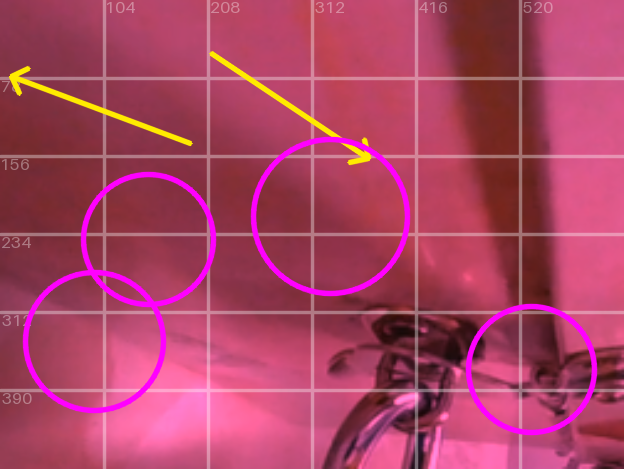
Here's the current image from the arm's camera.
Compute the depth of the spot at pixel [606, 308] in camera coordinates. The spot at pixel [606, 308] sits about 0.070m away.
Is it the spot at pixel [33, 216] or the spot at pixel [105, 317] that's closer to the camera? The spot at pixel [33, 216] is nearer the lens.
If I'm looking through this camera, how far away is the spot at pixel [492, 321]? That's 0.083m.
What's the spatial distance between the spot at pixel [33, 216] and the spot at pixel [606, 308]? Close to 0.056m.
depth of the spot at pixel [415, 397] Approximately 0.089m.
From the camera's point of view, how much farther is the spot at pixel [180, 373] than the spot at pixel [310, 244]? 0.074m, approximately.
